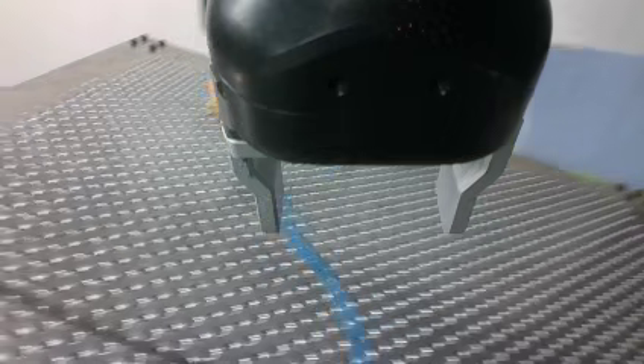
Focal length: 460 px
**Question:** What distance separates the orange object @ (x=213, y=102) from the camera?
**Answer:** 613 mm

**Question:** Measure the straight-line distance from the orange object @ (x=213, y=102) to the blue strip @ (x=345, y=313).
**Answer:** 371 mm

